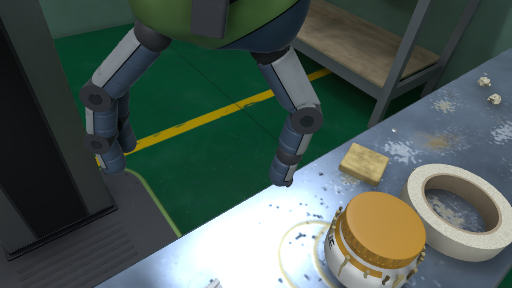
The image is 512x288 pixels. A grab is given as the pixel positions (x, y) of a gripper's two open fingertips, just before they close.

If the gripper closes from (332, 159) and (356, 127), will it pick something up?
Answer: No

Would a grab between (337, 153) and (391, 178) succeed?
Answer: Yes

